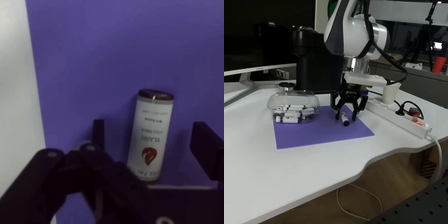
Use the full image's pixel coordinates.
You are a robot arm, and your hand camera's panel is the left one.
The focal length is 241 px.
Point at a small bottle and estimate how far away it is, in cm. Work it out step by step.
Pixel: (150, 138)
Edge pixels: (132, 132), (166, 138)
Apparent size = sqrt((166 - 132)^2 + (138 - 132)^2) = 35 px
Actual size ≈ 2.3 cm
Depth = focal length * actual size / apparent size = 241 * 2.3 / 35 = 15.8 cm
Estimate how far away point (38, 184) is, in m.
0.09
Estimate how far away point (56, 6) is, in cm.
15.7
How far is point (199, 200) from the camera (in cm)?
9.0
